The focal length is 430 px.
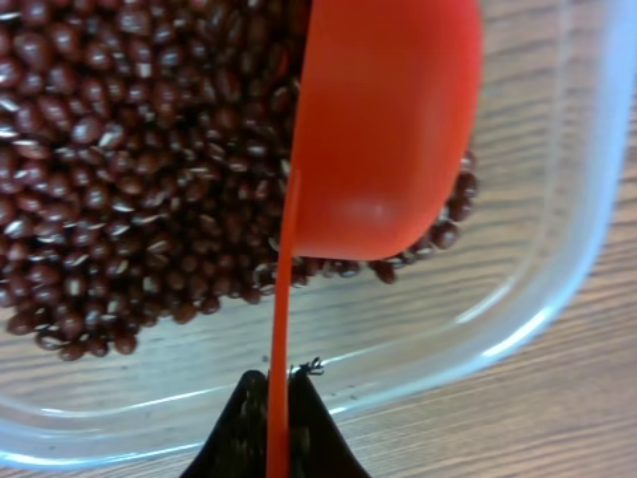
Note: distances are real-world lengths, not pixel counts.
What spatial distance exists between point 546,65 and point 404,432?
181mm

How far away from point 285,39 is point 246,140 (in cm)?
2.8

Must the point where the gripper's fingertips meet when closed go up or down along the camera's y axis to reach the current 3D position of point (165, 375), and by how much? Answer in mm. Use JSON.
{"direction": "down", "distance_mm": 25}

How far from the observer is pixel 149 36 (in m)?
0.10

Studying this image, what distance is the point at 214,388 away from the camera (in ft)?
0.62

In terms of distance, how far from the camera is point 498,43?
0.15m

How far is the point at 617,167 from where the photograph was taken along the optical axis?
18.1 centimetres

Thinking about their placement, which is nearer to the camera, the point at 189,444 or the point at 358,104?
the point at 358,104

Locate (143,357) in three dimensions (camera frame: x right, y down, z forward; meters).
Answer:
(-0.074, 0.050, 0.176)

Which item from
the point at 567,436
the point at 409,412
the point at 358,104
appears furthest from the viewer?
the point at 567,436

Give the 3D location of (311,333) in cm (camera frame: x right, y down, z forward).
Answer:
(-0.4, 4.1, 18.8)

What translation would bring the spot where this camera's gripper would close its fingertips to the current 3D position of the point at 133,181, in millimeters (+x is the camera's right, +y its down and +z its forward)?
(-41, -50, 15)

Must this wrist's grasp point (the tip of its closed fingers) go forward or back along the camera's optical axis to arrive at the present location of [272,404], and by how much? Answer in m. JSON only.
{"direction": "back", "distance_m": 0.023}

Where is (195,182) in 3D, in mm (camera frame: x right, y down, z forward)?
(-35, -16, 120)

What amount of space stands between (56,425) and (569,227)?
24.0 centimetres

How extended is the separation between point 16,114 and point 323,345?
144mm

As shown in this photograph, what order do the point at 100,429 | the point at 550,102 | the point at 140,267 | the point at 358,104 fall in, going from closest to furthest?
the point at 358,104
the point at 140,267
the point at 550,102
the point at 100,429

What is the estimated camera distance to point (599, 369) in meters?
0.23

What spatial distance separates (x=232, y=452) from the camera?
6.0cm

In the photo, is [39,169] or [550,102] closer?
[39,169]

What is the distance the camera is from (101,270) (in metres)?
0.12

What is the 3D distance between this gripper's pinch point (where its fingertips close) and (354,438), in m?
0.15

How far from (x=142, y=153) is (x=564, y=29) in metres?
0.14

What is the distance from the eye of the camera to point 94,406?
0.18 meters

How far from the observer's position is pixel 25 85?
0.09 metres

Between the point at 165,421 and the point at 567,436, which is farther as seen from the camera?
the point at 567,436

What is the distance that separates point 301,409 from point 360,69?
0.226 feet
